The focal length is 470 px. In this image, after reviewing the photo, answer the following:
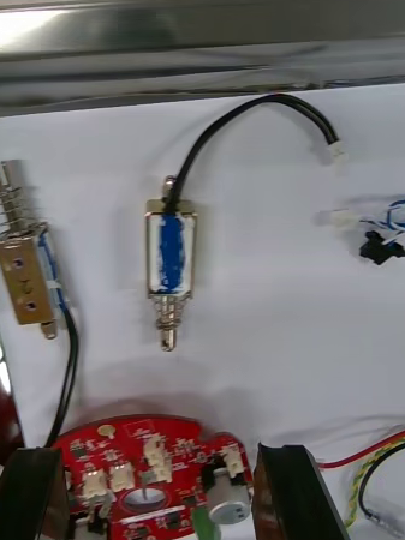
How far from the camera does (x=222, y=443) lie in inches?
7.25

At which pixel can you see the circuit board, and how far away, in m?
(146, 485), 0.192 m

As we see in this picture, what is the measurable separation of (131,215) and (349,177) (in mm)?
74

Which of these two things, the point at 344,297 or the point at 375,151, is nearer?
the point at 375,151

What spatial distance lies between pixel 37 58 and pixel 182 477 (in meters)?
0.16

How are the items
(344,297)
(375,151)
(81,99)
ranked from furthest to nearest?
(344,297) → (375,151) → (81,99)

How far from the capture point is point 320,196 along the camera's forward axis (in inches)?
6.37

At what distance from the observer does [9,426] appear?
7.16 inches

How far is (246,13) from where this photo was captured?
0.11 metres

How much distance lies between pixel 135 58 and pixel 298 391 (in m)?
0.14

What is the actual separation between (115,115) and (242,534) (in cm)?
19.5

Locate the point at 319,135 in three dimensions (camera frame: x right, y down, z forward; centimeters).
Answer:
(3.8, -4.4, 15.3)

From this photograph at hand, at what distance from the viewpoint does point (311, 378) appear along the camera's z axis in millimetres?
193

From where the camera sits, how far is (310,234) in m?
0.17

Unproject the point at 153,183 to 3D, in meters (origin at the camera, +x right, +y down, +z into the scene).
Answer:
(-0.016, -0.028, 0.152)

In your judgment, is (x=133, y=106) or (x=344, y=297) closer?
(x=133, y=106)

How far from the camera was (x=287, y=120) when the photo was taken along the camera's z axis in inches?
5.90

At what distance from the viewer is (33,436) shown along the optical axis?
0.615 feet
